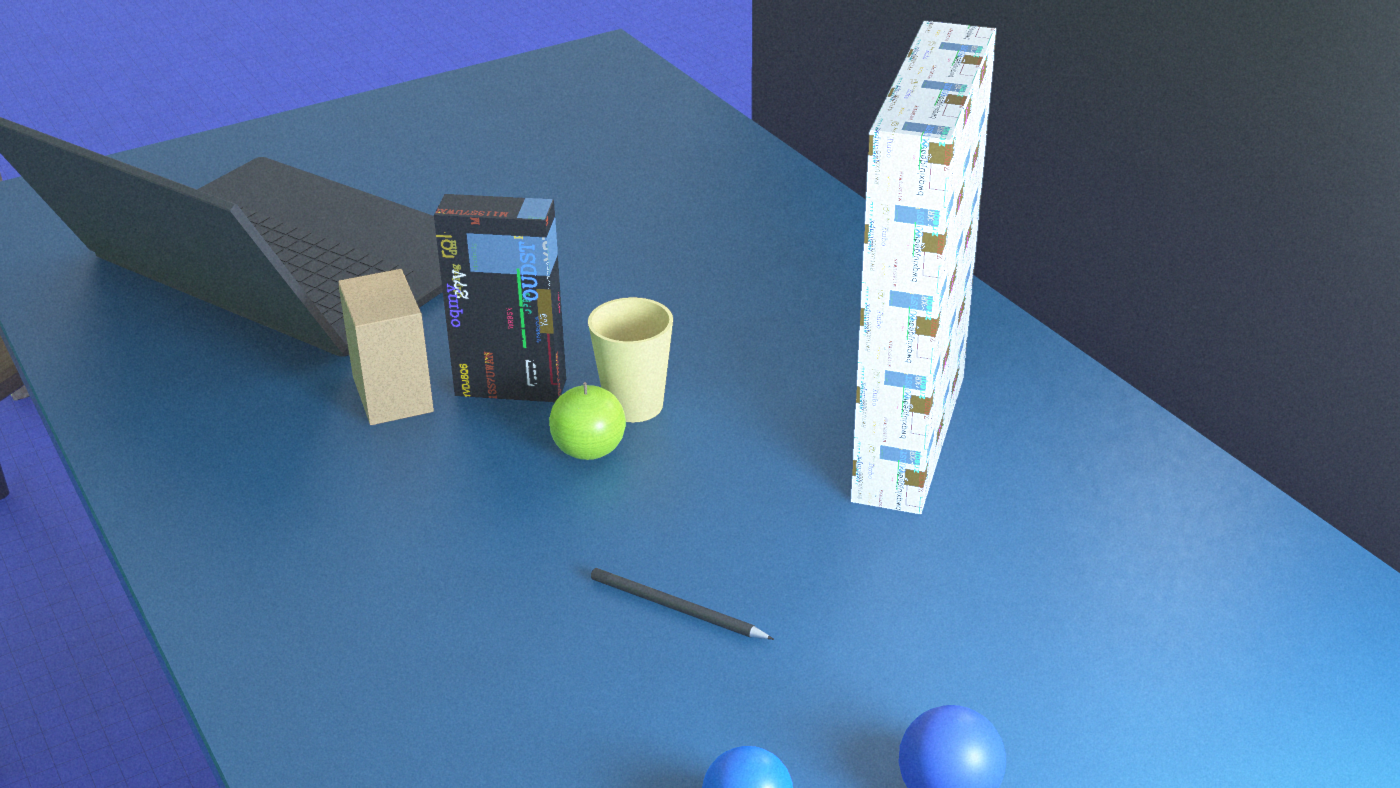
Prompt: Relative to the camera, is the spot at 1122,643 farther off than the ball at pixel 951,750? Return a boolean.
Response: True

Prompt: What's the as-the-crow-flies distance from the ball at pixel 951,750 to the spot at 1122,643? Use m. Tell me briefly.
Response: 0.22 metres

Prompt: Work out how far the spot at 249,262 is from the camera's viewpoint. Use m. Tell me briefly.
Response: 1.42 metres or so.

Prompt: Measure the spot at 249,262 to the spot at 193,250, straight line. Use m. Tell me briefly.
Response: Around 0.09 metres.

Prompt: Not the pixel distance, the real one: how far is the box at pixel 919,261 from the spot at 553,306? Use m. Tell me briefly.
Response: I'd say 0.34 metres.

